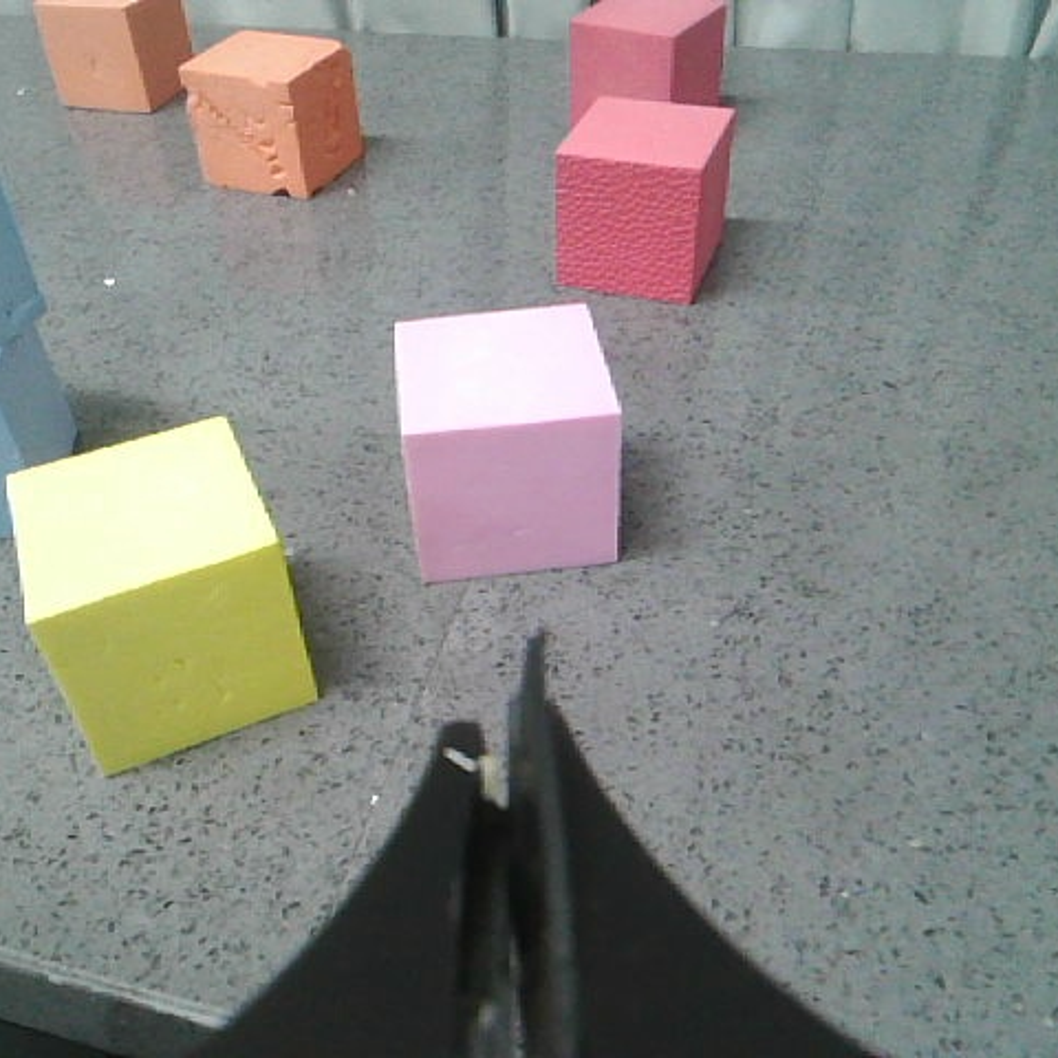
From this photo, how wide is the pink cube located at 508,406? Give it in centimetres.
roughly 6.2 centimetres
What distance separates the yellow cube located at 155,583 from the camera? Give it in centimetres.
roughly 26.0 centimetres
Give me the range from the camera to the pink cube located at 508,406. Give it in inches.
roughly 12.1 inches
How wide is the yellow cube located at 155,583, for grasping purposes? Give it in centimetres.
roughly 6.0 centimetres
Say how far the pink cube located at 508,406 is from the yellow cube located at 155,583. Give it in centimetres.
roughly 10.8 centimetres
